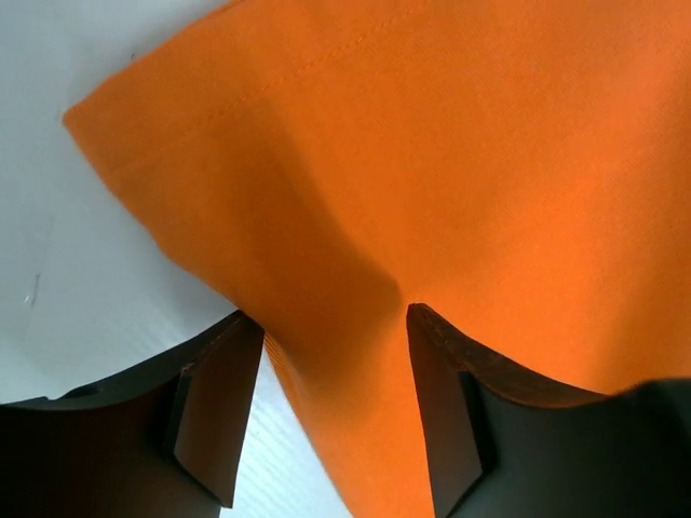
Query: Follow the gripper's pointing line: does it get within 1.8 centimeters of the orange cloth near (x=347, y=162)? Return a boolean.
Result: false
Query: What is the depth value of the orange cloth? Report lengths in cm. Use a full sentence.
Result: The distance between the lens and the orange cloth is 13.5 centimeters.
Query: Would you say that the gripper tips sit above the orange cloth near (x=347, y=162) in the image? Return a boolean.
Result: False.
